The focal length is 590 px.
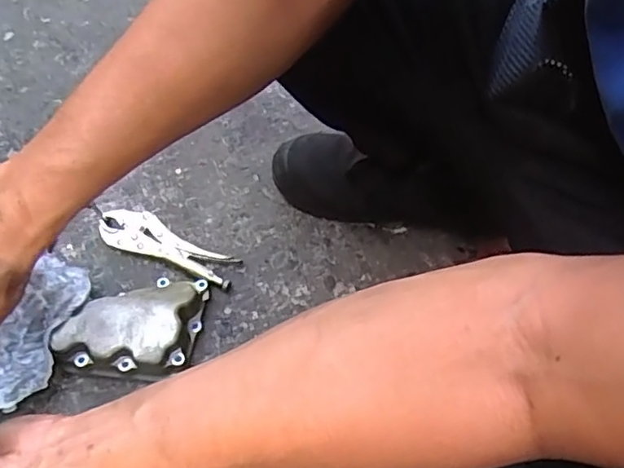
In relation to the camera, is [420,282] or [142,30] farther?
[142,30]

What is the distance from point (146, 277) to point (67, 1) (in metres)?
0.514

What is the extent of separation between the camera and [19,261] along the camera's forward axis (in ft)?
1.147

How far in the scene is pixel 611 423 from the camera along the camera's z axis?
203 millimetres

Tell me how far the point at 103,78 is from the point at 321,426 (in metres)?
0.232

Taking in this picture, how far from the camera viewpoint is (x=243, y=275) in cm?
66.7

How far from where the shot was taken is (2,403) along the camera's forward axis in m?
0.556

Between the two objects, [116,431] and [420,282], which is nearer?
[420,282]

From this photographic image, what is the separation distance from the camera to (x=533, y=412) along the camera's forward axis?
23.6 cm

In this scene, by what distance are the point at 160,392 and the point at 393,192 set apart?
39.4 cm

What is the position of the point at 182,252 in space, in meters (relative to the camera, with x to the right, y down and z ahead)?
(-0.147, 0.021, 0.663)

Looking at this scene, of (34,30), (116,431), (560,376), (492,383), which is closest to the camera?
(560,376)

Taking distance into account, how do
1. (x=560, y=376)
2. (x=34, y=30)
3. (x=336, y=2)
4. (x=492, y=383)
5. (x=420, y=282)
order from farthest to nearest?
(x=34, y=30)
(x=336, y=2)
(x=420, y=282)
(x=492, y=383)
(x=560, y=376)

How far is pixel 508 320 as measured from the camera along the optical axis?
25.1cm

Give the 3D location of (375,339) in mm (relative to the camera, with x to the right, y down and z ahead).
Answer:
(30, 49, 273)

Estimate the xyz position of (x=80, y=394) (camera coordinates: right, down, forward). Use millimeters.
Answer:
(-237, 164, 600)

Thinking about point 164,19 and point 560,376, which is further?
point 164,19

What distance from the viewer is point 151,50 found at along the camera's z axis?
13.45 inches

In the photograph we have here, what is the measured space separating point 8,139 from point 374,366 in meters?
0.684

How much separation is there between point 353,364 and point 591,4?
22.1 centimetres

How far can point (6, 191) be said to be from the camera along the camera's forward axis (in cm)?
34.6

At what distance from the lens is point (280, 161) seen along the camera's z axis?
2.244 ft

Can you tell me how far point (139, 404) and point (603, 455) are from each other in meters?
0.229
